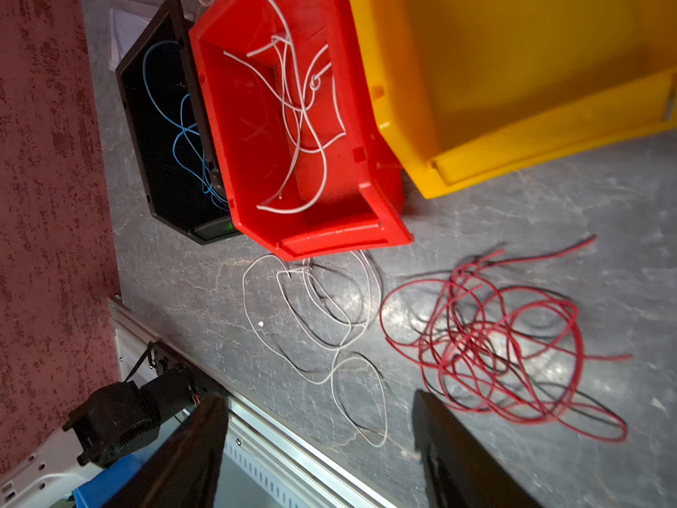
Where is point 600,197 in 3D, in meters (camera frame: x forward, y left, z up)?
(0.174, -0.147, 0.030)

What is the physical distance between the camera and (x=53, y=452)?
31.3 cm

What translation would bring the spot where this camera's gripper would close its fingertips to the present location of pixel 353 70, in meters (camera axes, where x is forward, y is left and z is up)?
(0.056, -0.015, 0.140)

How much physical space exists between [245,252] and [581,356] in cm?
30.3

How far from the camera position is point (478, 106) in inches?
7.45

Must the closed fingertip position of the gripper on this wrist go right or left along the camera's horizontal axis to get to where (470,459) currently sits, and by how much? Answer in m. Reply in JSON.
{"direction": "right", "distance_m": 0.038}

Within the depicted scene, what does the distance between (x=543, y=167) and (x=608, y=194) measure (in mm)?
34

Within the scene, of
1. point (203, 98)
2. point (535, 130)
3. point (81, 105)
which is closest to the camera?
point (535, 130)

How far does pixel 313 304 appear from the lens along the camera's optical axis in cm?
29.9

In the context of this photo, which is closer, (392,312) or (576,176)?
(576,176)

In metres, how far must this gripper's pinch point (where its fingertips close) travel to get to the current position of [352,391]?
0.217

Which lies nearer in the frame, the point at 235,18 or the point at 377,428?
the point at 235,18

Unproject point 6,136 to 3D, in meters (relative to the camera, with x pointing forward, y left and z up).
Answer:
(0.423, 0.553, 0.181)

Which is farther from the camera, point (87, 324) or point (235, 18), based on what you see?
point (87, 324)

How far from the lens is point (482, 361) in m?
0.224

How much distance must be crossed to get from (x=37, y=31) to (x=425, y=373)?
75.2 cm

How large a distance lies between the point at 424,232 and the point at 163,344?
1.648ft

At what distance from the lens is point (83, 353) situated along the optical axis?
1.922 feet

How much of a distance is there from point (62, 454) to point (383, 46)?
50.2 cm

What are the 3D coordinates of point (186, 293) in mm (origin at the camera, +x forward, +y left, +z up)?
(425, 238, -56)

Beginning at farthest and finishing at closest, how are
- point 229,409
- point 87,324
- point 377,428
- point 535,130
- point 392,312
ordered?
point 87,324 > point 229,409 > point 377,428 > point 392,312 > point 535,130

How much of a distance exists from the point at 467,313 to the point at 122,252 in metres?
0.596

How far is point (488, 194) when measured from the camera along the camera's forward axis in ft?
0.657

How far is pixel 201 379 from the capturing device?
435 millimetres

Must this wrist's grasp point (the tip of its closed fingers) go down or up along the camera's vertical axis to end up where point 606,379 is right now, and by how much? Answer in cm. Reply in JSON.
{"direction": "down", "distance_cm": 2.3}

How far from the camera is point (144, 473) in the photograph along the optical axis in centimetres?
6.2

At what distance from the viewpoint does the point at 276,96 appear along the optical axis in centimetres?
25.5
